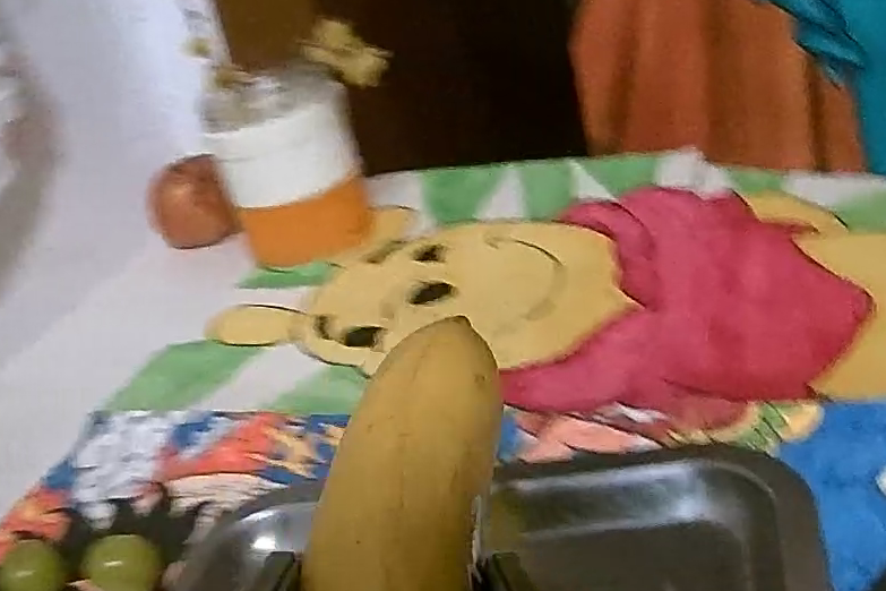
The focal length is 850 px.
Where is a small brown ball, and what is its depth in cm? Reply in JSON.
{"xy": [191, 210], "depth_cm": 53.5}
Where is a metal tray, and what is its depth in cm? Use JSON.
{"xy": [707, 537], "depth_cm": 23.1}
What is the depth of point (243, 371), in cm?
40.3
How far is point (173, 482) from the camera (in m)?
0.339
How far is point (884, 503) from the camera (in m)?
0.215
